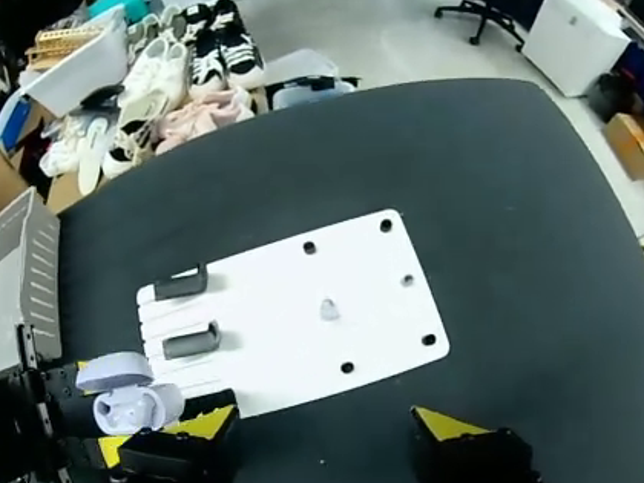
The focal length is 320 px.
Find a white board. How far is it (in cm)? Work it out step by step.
Pixel: (293, 350)
Endpoints: (264, 246), (313, 399)
Size in pixels = sqrt((313 - 264)^2 + (399 - 246)^2) = 161 px
True size: about 15.8 cm
Depth = focal length * true size / size in pixels = 320 * 15.8 / 161 = 31.4 cm
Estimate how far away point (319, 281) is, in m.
0.31
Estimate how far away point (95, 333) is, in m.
0.32
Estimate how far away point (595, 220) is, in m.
0.33
